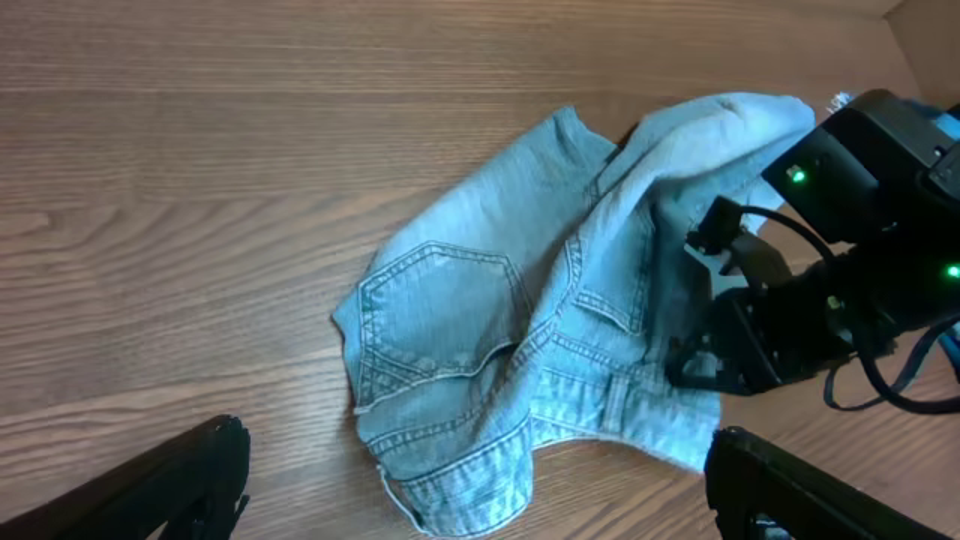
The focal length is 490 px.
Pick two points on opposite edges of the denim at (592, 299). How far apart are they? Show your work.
Real size ≈ 29.9 cm
Edge pixels: (541, 123), (636, 447)
Apparent size = √((636 - 541)² + (447 - 123)²) = 338 px
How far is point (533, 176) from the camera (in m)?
0.446
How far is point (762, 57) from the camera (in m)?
0.652
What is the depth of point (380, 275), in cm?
36.7
